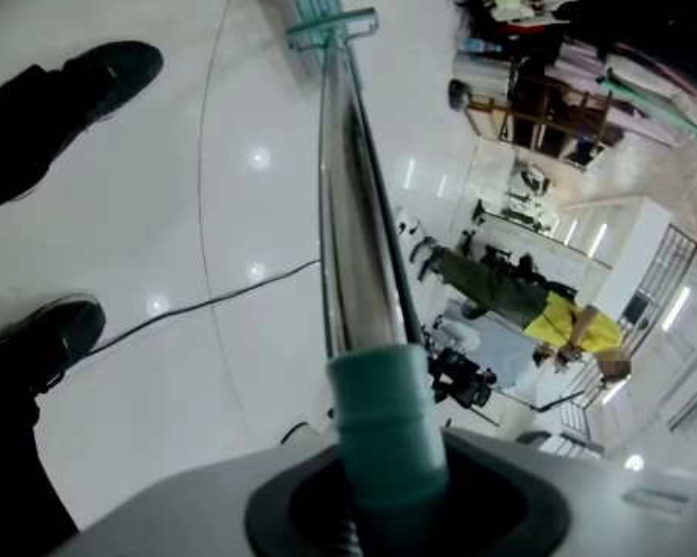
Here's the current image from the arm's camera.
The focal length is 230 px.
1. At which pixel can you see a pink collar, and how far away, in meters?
I can't spot any pink collar.
2. In this picture, how far from the camera is the teal collar? Tell me briefly.
Looks like 0.060 m.
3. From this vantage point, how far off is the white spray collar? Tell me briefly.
I can't see the white spray collar here.
